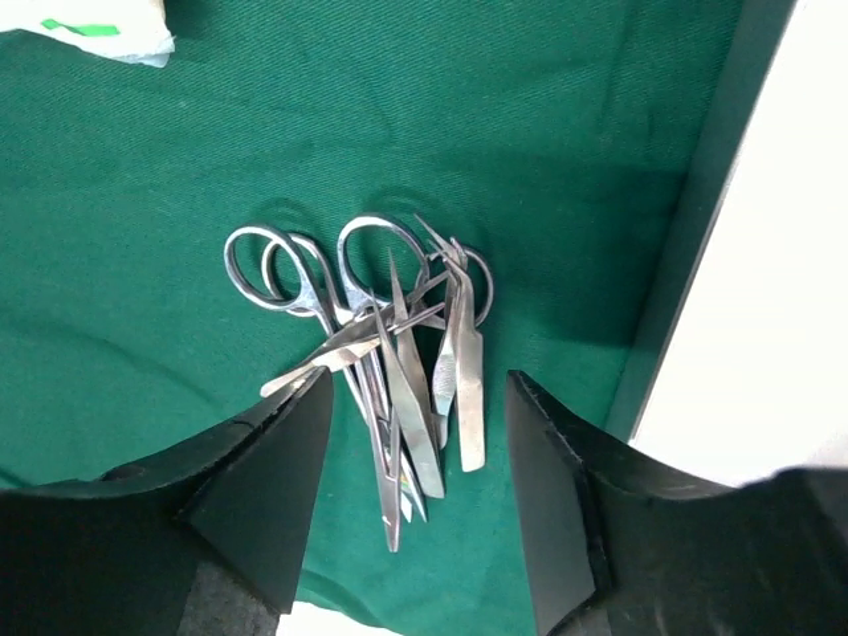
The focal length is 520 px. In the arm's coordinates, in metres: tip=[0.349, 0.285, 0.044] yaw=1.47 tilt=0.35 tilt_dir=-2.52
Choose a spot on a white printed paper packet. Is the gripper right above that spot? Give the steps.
White printed paper packet: pixel (127, 32)
Spot straight below the gripper: (434, 334)
Gap right in the image ≈ -0.065 m
Gap up in the image ≈ 0.087 m
Image right, in the arm's axes = (cos(yaw), sin(yaw)) = (cos(1.47), sin(1.47)) = (0.101, 0.995)
Image up, in the arm's axes = (-sin(yaw), cos(yaw)) = (-0.995, 0.101)
Move = gap right × image right + gap up × image up = -0.065 × (0.101, 0.995) + 0.087 × (-0.995, 0.101) = (-0.093, -0.056) m
Target = tip + move = (0.349, 0.285) + (-0.093, -0.056) = (0.256, 0.229) m
Distance to move = √((-0.093)² + (-0.056)²) = 0.109 m
Lined up (within 0.02 m)? 0.109 ≥ 0.02, so no
